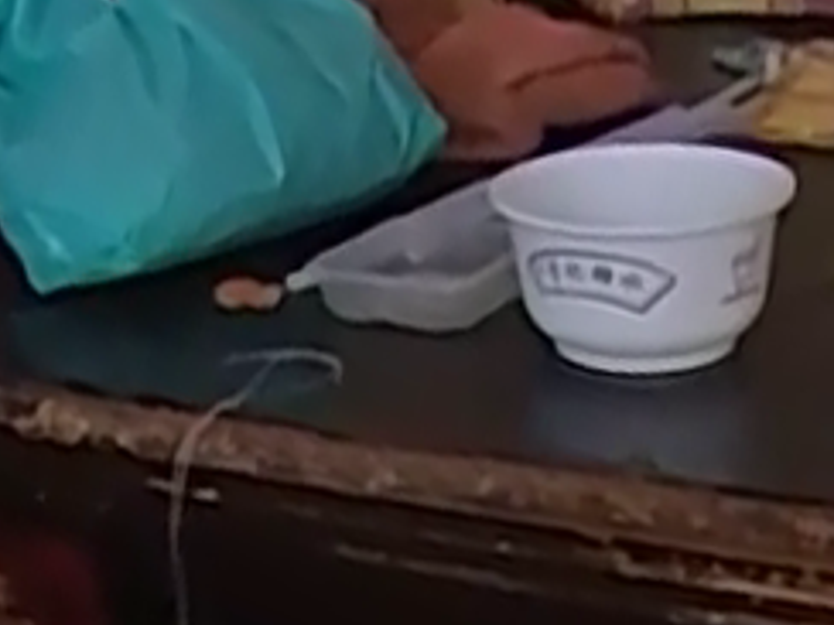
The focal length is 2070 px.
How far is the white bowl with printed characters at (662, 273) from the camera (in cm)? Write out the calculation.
Endpoints: (488, 194), (796, 194)
Physical size ~ 12.3 cm
Size in pixels = 796 - 488 = 308 px
Distance from the camera = focal length * physical size / size in pixels = 2070 * 12.3 / 308 = 82.7 cm
